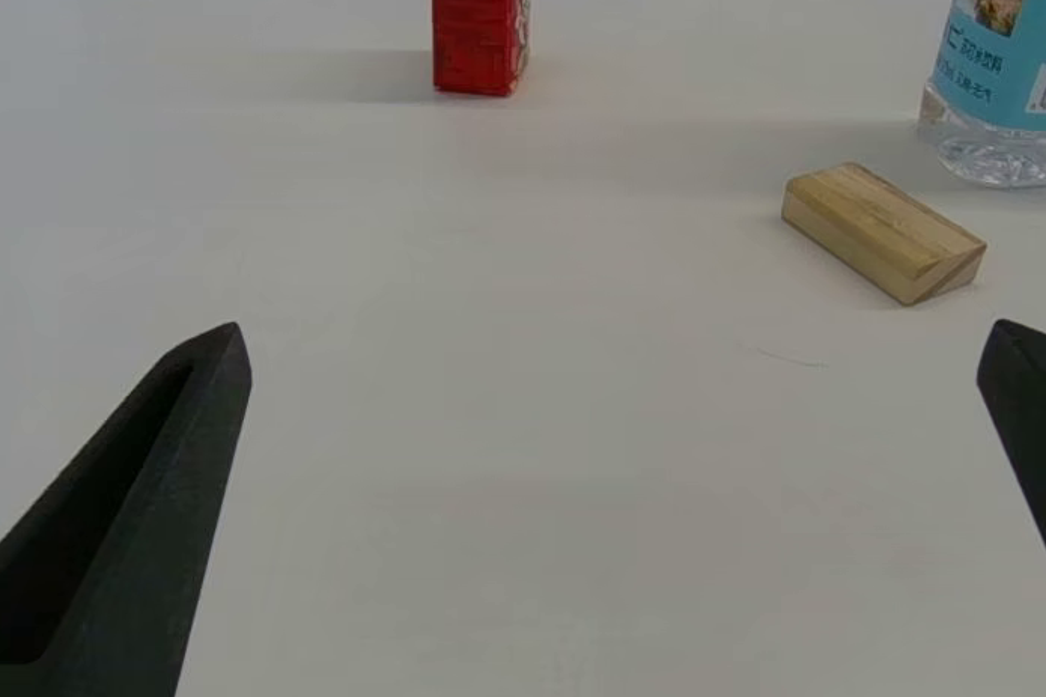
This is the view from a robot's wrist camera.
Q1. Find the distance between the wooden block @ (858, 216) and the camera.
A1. 0.312 metres

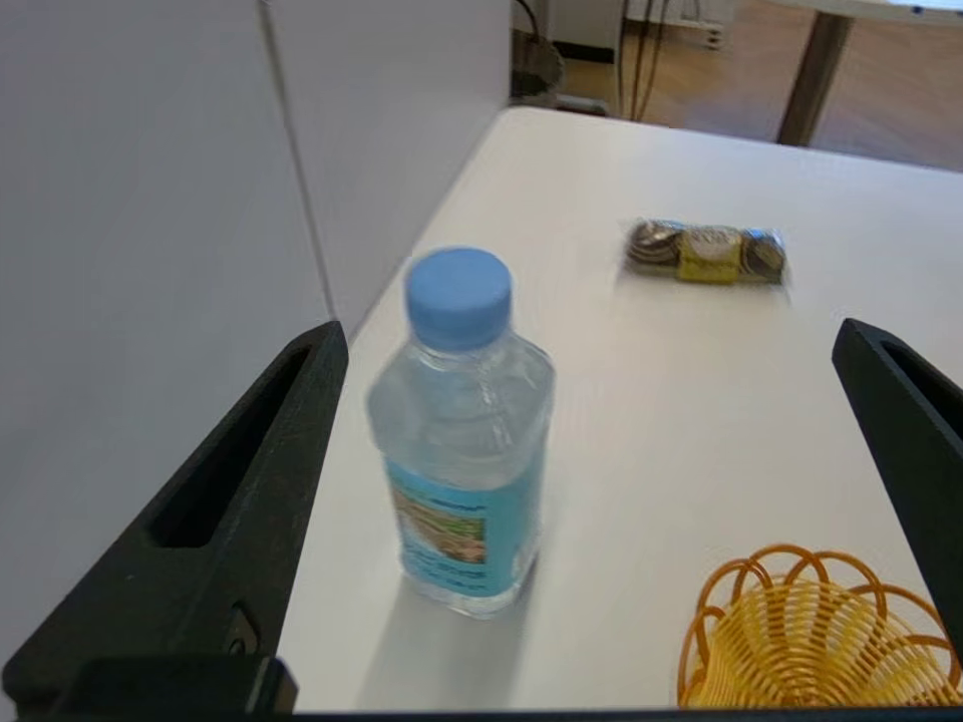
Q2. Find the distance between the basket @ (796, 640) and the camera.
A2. 0.267 metres

